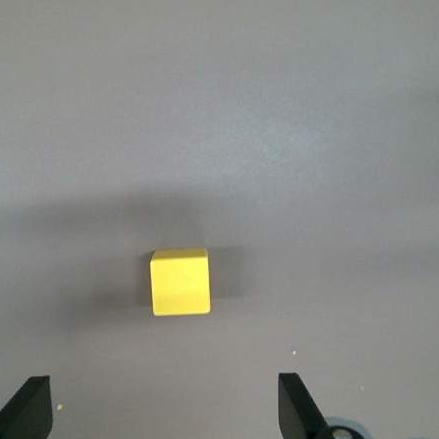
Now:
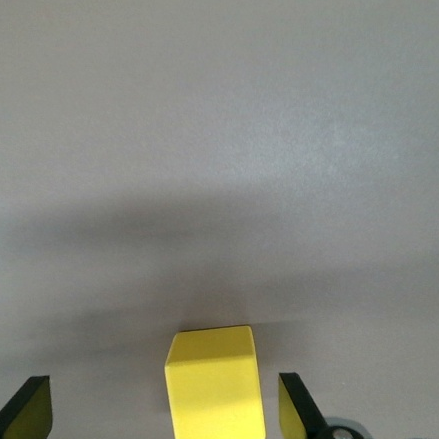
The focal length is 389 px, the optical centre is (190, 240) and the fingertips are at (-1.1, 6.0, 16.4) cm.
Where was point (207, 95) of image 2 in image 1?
[190, 92]
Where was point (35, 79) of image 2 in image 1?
[72, 66]
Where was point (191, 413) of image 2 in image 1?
[165, 293]
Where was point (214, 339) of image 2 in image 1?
[182, 251]
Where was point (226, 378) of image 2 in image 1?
[188, 270]
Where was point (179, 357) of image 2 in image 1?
[159, 257]
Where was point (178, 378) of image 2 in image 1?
[158, 268]
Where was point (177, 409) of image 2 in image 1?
[156, 289]
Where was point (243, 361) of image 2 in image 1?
[199, 259]
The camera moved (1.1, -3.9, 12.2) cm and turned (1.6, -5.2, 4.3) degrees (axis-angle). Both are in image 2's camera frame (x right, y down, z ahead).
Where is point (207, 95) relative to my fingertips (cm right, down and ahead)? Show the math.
In image 1: (190, 92)
Lens distortion: small
Without the rotation = (190, 92) rotated by (-1.6, 5.2, -4.3) degrees = (215, 103)
Disparity in x = 215 - 207 = 8 px, too small to triangulate
Depth by eye ~ 23.1 cm
Right of the camera = (x - centre x) * depth / focal length = (207 - 190) * 23.1 / 389 = 1.0 cm
Down from the camera = (y - centre y) * depth / focal length = (95 - 240) * 23.1 / 389 = -8.6 cm
Offset = (right, down, depth) - fingertips = (1.0, -8.6, 23.1) - (-1.1, 6.0, 16.4) = (2.1, -14.6, 6.7) cm
Between the fingers? no
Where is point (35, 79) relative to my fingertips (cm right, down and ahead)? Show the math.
In image 1: (72, 66)
Lens distortion: small
Without the rotation = (72, 66) rotated by (-1.6, 5.2, -4.3) degrees = (99, 91)
Disparity in x = 99 - 35 = 64 px
Pixels from centre = 99 - 190 = -91 px
Depth = (focal length * move right - pixels from centre * move ahead) / disparity = (389 * 1.1 - (-91) * 12.2) / 64 = (427.9 - (-1110.2)) / 64 = 1538.1 / 64 = 24.0 cm
Right of the camera ~ -9.7 cm
Down from the camera ~ -10.1 cm
Offset = (right, down, depth) - fingertips = (-9.7, -10.1, 24.0) - (-1.1, 6.0, 16.4) = (-8.6, -16.1, 7.6) cm
Between the fingers? no
